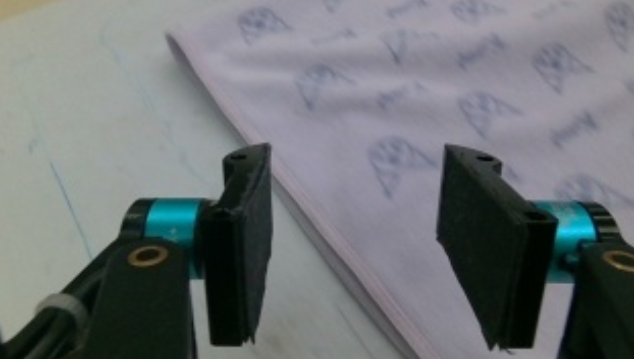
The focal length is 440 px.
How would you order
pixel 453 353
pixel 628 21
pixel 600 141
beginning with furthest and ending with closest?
pixel 628 21 → pixel 600 141 → pixel 453 353

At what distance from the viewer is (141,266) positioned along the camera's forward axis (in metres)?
0.067

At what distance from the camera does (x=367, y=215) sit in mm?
191

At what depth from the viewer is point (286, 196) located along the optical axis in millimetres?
197

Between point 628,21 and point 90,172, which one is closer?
point 90,172

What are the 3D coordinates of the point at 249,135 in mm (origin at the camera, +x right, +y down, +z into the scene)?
(-33, -22, 216)

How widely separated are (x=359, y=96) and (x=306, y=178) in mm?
56

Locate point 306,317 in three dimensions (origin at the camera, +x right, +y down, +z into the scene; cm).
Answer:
(-0.4, 5.2, 16.9)

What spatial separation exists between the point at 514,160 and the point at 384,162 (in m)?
0.060

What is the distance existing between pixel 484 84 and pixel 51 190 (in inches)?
8.61

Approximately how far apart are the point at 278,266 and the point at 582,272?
125 millimetres

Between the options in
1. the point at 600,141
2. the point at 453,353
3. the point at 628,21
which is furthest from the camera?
the point at 628,21

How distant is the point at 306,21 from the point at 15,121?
16.9 cm

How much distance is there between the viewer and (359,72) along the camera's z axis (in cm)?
23.7

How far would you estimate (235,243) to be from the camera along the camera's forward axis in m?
0.076

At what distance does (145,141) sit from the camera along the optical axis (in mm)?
217

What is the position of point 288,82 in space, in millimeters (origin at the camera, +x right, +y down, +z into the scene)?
(-15, -52, 235)

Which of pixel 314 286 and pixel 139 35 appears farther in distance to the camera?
pixel 139 35

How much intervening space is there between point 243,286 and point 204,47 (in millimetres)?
205

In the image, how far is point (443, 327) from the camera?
0.165 metres

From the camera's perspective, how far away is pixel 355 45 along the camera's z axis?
24.9cm

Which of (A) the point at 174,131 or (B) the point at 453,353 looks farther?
(A) the point at 174,131

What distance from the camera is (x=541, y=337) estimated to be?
6.34 inches
